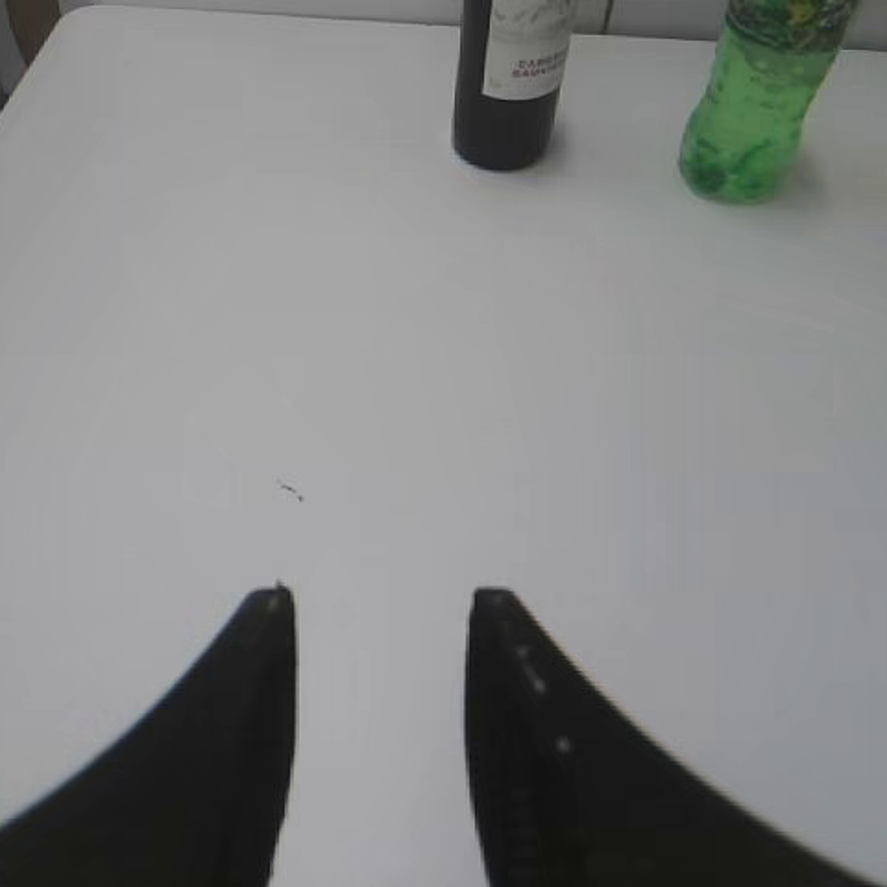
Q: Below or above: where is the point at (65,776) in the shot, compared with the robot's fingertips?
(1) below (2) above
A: 1
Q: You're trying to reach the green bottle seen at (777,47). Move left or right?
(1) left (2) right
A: 2
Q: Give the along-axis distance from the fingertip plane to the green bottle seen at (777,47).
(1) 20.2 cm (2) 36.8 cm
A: 2
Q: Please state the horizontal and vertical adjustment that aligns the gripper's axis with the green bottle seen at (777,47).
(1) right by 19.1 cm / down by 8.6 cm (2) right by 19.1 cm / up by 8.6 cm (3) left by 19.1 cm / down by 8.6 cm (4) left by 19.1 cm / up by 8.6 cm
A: 2
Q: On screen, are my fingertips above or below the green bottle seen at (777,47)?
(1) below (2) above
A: 1
